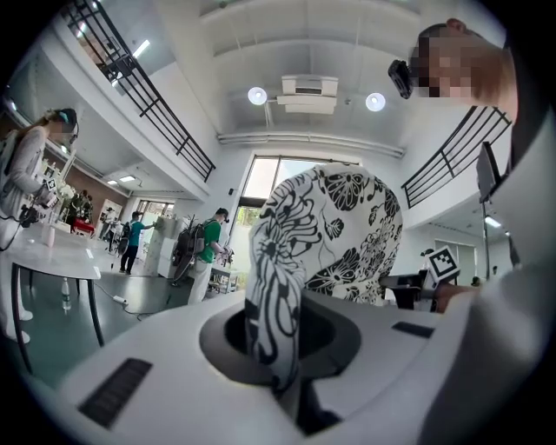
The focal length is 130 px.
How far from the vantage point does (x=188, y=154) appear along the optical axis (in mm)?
2965

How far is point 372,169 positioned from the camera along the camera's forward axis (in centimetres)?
324.8

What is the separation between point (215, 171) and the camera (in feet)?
13.29

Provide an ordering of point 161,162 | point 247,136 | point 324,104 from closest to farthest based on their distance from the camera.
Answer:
1. point 161,162
2. point 324,104
3. point 247,136

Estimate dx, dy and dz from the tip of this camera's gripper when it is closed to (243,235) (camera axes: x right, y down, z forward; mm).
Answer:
(-915, 332, 3408)

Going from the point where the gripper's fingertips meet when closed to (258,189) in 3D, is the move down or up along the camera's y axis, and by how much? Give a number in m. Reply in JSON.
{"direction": "up", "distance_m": 1.049}

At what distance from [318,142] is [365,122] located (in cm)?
198.3

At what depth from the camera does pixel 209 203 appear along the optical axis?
3649 millimetres

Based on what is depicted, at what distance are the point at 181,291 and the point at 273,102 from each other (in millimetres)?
5865

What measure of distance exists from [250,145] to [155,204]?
473.1 centimetres

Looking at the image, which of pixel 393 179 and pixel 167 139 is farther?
pixel 393 179

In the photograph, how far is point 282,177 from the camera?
399.2 cm

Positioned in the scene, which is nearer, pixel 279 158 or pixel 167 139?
pixel 167 139

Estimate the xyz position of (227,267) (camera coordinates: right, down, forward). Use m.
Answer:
(-1.010, 0.926, 2.500)

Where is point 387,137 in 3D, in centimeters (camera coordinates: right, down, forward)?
(408.3, -310.2, 344.2)

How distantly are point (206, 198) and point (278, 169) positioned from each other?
97.42 inches

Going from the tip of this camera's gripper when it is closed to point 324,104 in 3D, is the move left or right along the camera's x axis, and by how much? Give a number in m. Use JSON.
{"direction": "right", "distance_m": 1.295}

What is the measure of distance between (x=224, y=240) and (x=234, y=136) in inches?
137.15

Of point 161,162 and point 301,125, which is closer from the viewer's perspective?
point 161,162

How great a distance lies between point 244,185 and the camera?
13.106ft

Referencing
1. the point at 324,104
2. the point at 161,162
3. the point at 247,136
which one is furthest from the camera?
the point at 247,136

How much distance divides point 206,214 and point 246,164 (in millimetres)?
1979

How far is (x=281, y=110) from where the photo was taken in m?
3.71

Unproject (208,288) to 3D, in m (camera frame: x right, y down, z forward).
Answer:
(-1.482, 1.451, 2.503)

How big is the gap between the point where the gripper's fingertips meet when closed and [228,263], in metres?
2.89

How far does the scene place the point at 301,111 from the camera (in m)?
3.12

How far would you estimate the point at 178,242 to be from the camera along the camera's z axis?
2.46m
